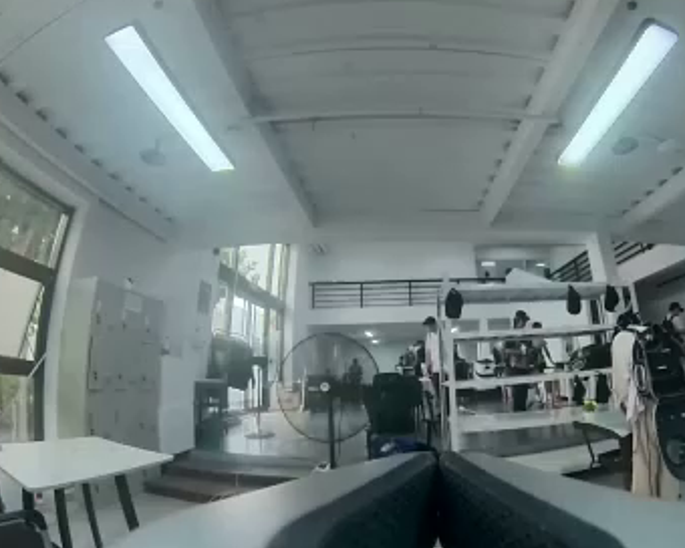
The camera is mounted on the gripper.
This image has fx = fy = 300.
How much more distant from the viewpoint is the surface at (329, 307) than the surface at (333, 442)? approximately 4.63 meters
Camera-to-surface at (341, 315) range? approximately 6.73 meters
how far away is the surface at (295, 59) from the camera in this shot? approximately 1.83 meters
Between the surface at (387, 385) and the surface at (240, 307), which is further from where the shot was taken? the surface at (240, 307)
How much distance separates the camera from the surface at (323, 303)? approximately 6.91 meters
